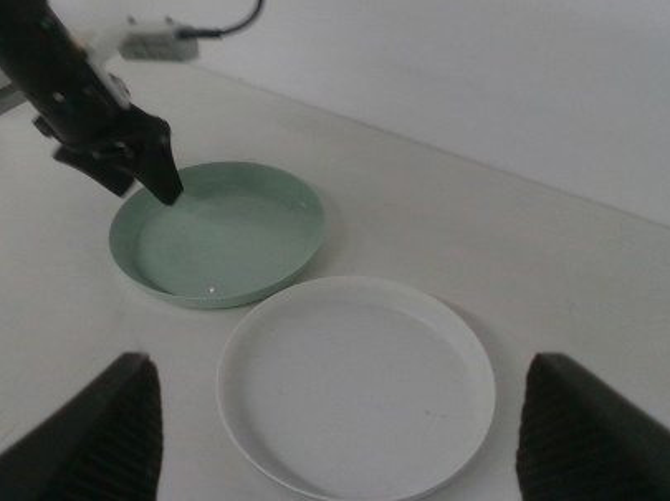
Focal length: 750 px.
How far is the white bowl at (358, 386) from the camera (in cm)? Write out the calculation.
Real size ≈ 18.7 cm
Edges: (217, 388), (495, 388)
Apparent size = 495 - 217 = 278 px
Depth = focal length · real size / apparent size = 750 · 18.7 / 278 = 50.4 cm
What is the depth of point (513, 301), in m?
0.574
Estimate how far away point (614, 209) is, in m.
0.657
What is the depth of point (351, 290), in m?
0.582
